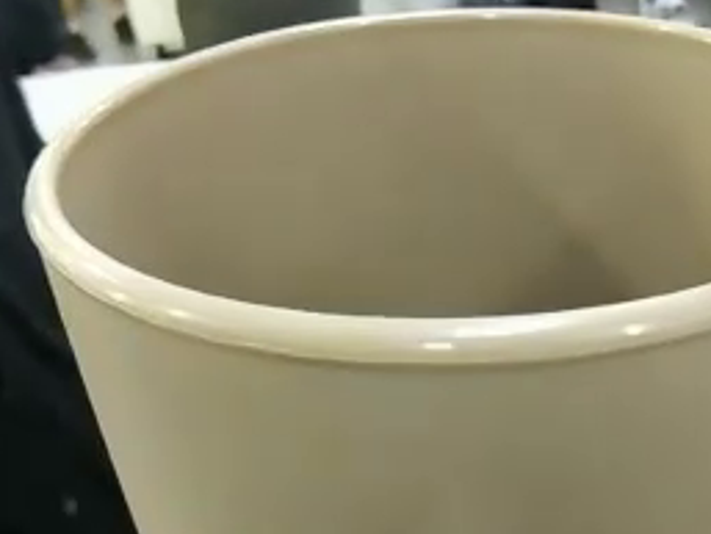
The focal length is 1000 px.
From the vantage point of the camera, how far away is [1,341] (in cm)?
65.6

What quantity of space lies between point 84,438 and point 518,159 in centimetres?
67.0

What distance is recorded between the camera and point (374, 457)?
0.206 feet

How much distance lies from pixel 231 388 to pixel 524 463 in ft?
0.063

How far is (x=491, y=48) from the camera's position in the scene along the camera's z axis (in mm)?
117

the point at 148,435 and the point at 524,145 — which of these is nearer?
the point at 148,435

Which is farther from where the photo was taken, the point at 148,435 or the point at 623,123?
the point at 623,123

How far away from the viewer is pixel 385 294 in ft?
0.416

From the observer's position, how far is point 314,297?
123 mm

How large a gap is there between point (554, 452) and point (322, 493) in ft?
0.051

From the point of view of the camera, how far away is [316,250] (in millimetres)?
122

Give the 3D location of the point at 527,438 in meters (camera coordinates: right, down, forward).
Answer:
(0.011, 0.011, 0.061)

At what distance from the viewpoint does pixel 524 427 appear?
0.061m

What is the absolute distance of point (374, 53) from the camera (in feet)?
0.384

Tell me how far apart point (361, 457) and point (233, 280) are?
0.182 feet

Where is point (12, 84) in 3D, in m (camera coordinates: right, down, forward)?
(-0.270, -0.142, 0.749)

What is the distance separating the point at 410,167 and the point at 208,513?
0.061m

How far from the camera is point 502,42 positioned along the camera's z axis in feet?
0.382

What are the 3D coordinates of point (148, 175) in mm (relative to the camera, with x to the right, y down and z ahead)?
(-22, -9, 103)
